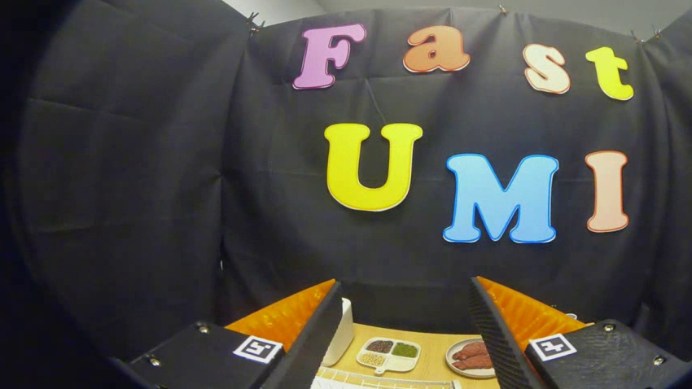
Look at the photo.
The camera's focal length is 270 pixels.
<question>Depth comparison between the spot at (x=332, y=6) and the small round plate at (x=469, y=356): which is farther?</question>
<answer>spot at (x=332, y=6)</answer>
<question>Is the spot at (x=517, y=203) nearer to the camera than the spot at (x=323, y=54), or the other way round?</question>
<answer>spot at (x=517, y=203)</answer>
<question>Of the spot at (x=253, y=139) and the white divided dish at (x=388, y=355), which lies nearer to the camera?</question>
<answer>white divided dish at (x=388, y=355)</answer>
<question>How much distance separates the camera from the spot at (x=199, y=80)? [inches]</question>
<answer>32.8</answer>
